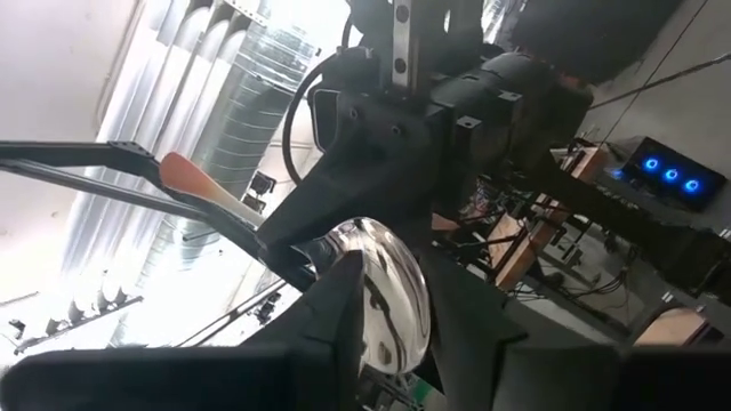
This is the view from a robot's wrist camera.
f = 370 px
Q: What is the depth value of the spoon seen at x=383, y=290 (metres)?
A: 0.11 metres
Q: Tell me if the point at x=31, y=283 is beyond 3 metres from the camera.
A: nope
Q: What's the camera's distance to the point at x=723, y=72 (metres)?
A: 2.84 metres
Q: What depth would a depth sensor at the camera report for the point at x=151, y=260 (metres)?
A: 2.55 metres
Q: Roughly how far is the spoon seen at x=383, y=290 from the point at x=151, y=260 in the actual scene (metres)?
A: 2.87 metres
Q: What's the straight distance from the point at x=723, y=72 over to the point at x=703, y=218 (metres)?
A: 1.52 metres
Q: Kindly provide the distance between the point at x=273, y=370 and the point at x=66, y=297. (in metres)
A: 2.73 metres
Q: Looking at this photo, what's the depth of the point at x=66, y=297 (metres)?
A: 2.11 metres
